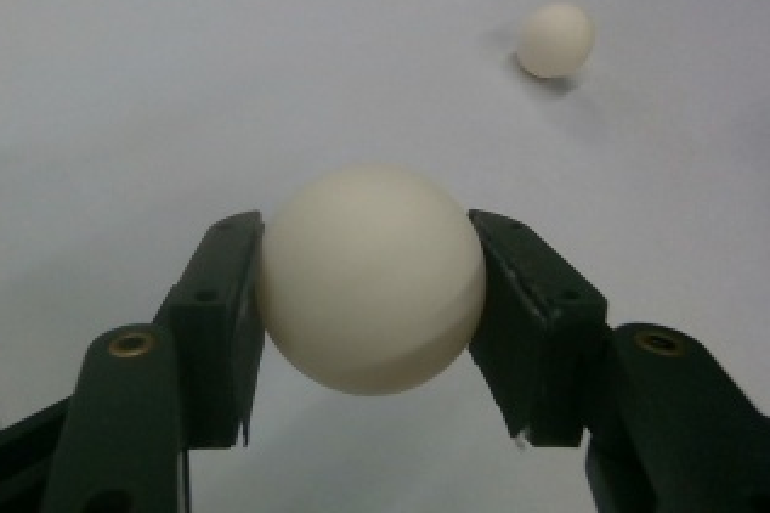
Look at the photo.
The white ball at [372, 261] sits 7.0 cm from the camera.
To grasp the small cream-white smooth ball at [557, 32], the gripper must open about 3.7 cm.
The camera sees the small cream-white smooth ball at [557, 32] at a depth of 27.7 cm.
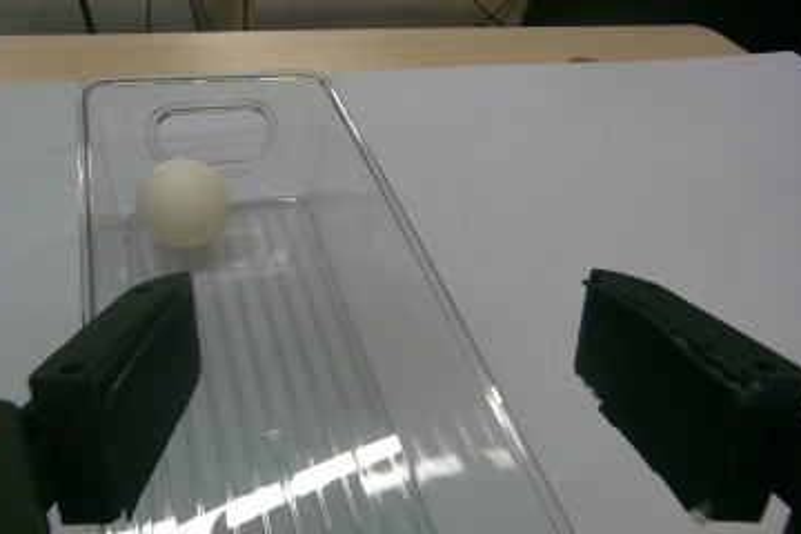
The small cream-white smooth ball at [181, 194] sits 21.5 cm from the camera.
